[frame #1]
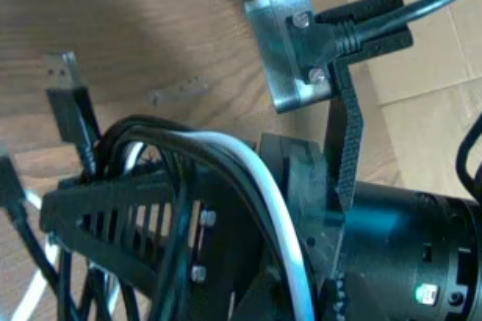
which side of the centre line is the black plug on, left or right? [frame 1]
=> Left.
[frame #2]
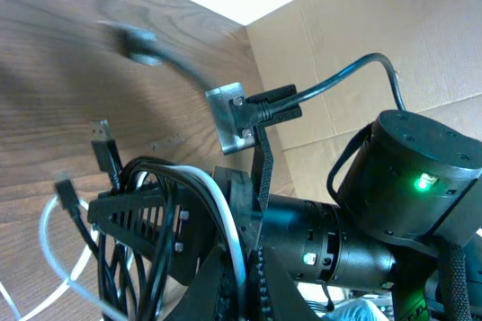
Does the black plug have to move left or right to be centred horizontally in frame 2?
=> Right.
